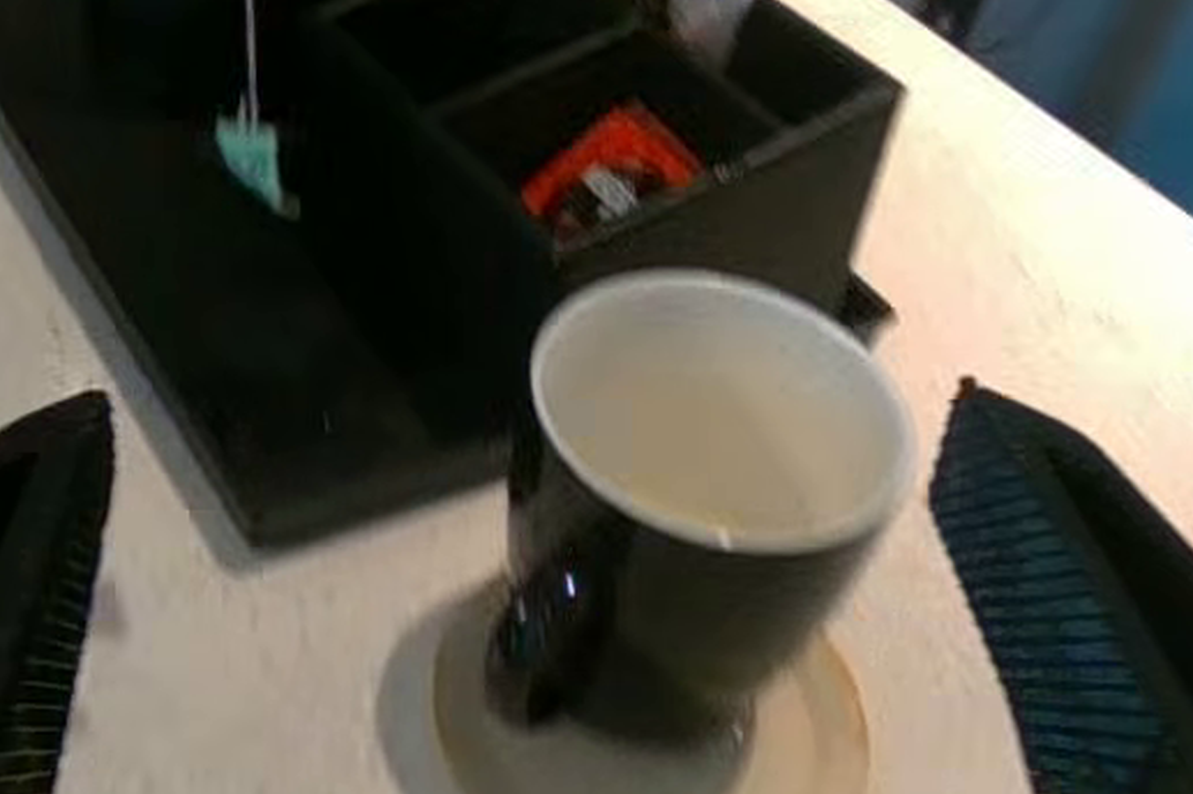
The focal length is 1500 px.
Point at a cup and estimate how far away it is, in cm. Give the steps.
Location: (714, 437)
Edges: (675, 736), (733, 278)
Size in the image = √((733 − 675)² + (736 − 278)²) = 462 px
True size ≈ 11.4 cm
Distance = focal length × true size / size in the image = 1500 × 11.4 / 462 = 37.0 cm
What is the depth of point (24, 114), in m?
0.560
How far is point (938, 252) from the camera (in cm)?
56.3
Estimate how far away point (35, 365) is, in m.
0.472
